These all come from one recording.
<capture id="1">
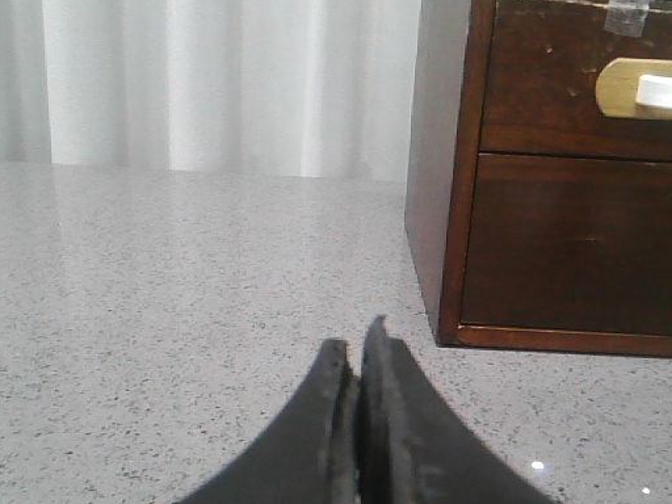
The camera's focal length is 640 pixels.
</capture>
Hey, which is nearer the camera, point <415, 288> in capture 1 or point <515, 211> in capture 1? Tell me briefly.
It's point <515, 211> in capture 1.
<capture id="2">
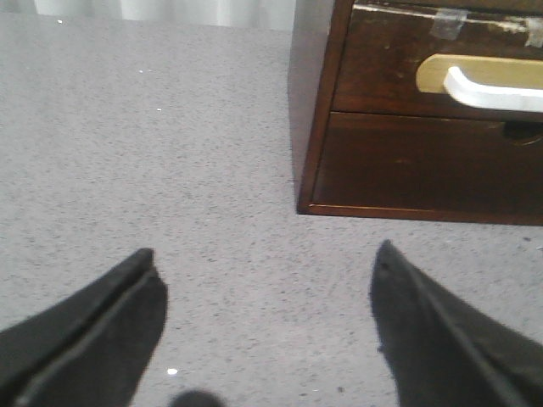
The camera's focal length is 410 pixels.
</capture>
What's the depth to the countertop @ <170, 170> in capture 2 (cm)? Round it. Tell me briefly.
Estimated at 43 cm.
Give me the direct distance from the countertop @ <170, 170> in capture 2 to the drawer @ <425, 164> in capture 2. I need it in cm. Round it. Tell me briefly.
Just about 25 cm.
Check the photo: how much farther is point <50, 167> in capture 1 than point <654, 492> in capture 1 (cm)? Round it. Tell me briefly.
Approximately 53 cm.
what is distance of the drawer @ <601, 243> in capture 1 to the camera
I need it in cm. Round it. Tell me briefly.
The camera is 35 cm from the drawer @ <601, 243> in capture 1.
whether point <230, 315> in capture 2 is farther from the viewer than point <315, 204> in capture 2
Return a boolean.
false
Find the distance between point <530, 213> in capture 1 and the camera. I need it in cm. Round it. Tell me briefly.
35 cm.
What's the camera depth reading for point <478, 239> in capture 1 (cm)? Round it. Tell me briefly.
Roughly 35 cm.
